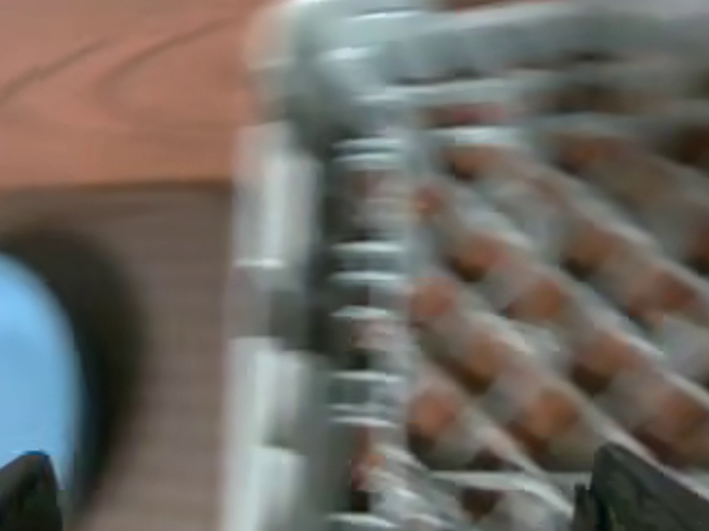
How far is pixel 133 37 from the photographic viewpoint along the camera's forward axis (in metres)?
0.466

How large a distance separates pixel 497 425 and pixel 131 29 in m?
0.350

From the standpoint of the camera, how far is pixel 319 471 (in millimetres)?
325

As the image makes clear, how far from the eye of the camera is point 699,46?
0.338m

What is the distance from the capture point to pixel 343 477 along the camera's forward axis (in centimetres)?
34.1

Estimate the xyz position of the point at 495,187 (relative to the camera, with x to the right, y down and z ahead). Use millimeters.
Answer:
(71, -40, 361)

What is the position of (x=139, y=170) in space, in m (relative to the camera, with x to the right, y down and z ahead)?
(-0.135, -0.060, 0.434)

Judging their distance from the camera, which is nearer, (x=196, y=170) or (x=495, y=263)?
(x=495, y=263)

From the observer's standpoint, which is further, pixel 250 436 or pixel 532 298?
pixel 532 298

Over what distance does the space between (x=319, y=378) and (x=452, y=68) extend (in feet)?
0.568

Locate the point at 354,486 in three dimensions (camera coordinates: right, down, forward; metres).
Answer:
(0.000, 0.107, 0.342)

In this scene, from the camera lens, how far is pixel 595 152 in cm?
35.1

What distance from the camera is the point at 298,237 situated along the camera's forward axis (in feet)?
1.066

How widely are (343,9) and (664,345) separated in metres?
0.211

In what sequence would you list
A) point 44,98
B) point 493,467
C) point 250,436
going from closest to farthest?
point 250,436
point 493,467
point 44,98

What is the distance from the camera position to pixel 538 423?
33.0 cm

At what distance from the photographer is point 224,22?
0.449 meters

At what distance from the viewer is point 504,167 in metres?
0.362

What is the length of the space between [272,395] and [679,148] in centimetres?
22.2

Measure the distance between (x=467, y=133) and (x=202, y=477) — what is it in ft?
0.749

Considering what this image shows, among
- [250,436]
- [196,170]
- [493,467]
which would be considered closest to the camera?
[250,436]

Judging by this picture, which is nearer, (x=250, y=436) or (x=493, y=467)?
(x=250, y=436)

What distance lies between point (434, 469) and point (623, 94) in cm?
20.4
